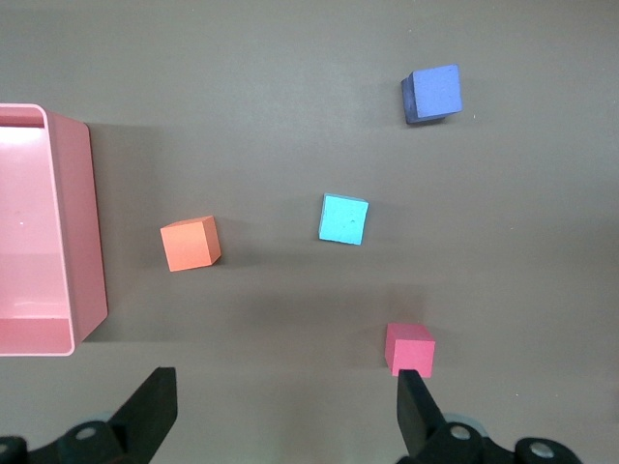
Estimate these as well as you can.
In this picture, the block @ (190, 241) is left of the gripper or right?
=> left
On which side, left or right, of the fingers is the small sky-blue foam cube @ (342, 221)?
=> right
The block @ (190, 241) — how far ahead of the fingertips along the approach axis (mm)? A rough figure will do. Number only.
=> 348
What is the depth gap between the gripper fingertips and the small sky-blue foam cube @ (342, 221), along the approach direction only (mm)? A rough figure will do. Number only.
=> 350
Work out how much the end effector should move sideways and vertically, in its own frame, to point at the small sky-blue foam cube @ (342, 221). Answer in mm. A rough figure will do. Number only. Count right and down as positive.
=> 51, -51
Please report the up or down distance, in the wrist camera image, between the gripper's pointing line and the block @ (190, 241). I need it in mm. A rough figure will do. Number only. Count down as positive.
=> -25
